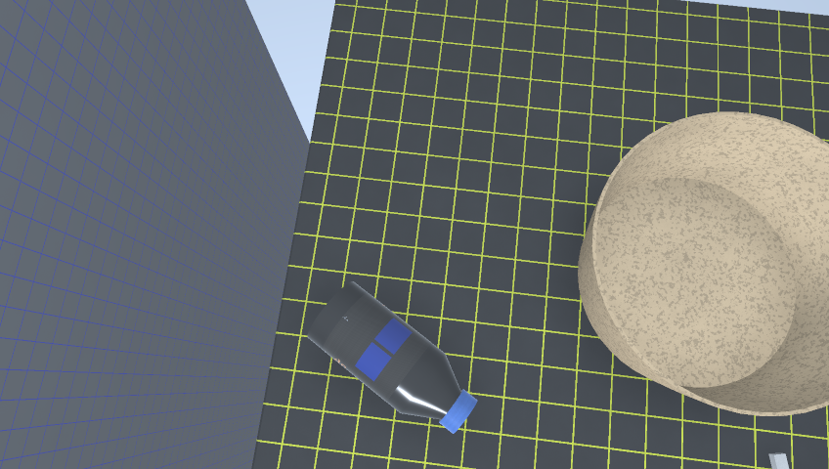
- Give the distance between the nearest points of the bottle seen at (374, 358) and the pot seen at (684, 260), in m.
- About 0.105 metres.
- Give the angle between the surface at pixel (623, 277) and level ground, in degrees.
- About 0 deg.
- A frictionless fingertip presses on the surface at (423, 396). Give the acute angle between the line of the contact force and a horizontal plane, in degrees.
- About 56 deg.
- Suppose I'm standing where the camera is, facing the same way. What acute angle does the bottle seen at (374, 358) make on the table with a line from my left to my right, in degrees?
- About 38 deg.
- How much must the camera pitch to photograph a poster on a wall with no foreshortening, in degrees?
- About 76 deg.
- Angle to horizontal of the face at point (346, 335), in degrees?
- About 17 deg.
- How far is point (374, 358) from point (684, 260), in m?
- About 0.265 metres.
